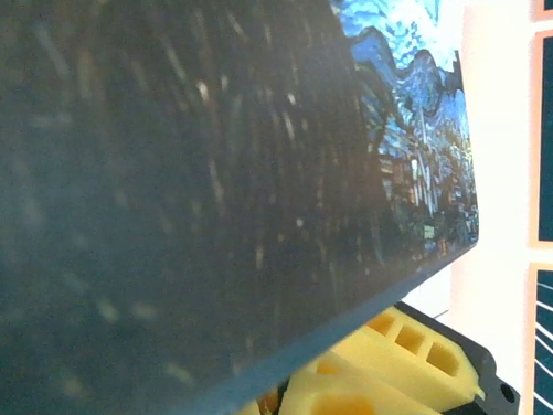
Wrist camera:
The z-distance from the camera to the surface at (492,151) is 26.6 inches.
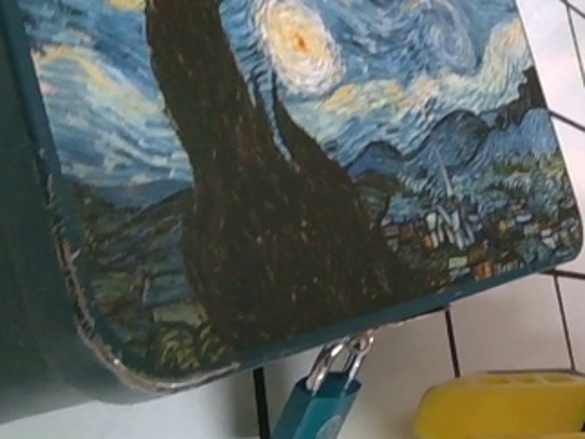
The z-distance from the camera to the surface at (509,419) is 9.0 inches.
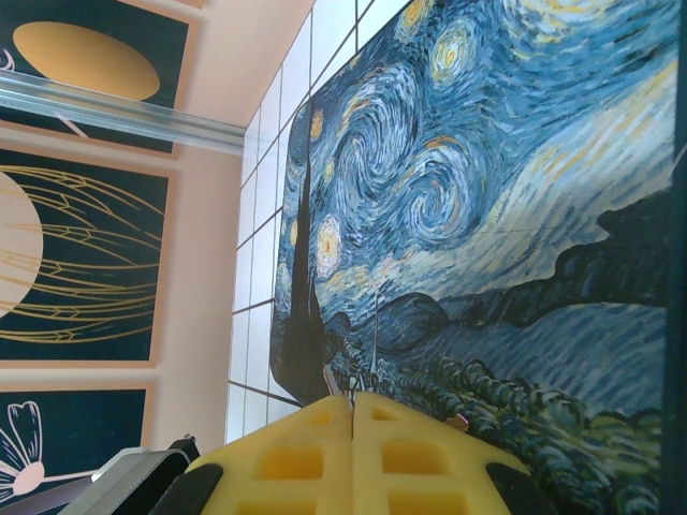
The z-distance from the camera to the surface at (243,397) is 21.3 inches.
